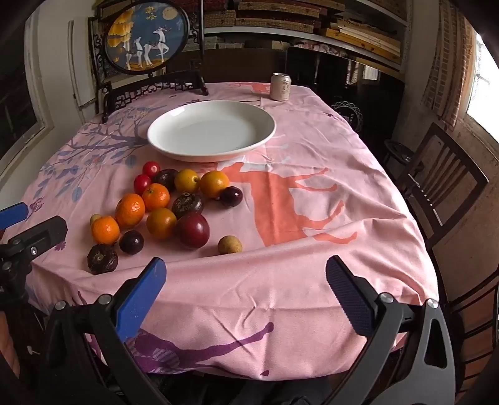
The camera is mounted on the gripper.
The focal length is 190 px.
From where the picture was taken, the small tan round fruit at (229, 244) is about 7.6 in away.
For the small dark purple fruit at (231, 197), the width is 1.1 in.
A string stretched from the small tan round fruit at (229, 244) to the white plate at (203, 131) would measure 10.7 in.
